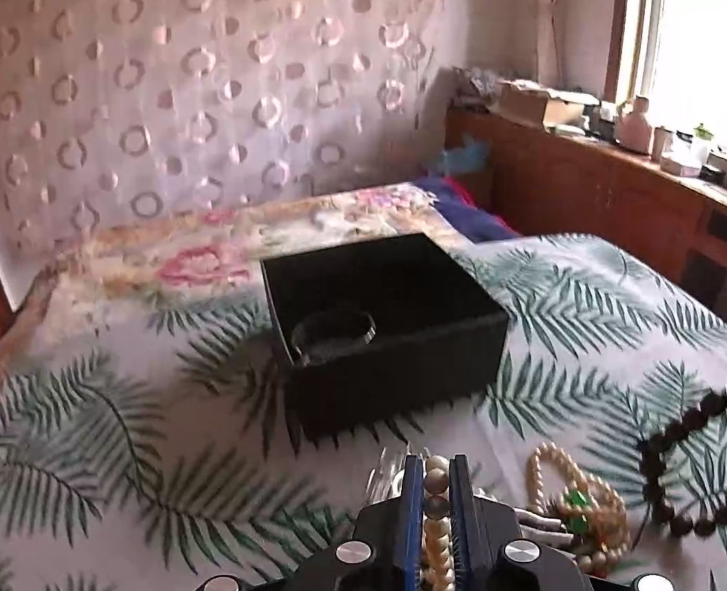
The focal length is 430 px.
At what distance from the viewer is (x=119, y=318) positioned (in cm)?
87.8

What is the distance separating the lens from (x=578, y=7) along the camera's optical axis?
1.62 metres

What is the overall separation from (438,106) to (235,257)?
157.5 cm

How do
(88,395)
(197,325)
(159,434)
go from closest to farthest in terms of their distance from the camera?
(159,434) < (88,395) < (197,325)

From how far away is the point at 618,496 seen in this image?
181mm

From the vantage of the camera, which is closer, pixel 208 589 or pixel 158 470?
pixel 208 589

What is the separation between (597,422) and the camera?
230mm

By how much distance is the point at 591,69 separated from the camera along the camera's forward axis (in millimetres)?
1688

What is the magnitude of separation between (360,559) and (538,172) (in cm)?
185.0

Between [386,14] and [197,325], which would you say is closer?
[197,325]

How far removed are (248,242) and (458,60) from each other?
64.76 inches

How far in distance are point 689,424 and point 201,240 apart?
4.227 ft

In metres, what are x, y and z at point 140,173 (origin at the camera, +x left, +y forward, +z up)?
(1.068, 1.783, 0.605)

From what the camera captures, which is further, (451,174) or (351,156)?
(351,156)

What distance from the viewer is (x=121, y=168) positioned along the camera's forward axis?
173.0cm

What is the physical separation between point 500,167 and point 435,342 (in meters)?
1.88

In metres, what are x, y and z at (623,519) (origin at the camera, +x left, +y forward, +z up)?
(-0.128, 0.164, -0.111)

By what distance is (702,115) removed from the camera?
1299 mm

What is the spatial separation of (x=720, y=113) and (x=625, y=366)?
1783mm

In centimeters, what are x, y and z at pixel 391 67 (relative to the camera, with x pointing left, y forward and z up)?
(-9.5, 196.3, 116.6)

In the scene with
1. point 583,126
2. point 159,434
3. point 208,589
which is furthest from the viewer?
point 583,126

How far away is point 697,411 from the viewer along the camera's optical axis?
135 millimetres

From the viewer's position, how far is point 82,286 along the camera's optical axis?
3.224ft
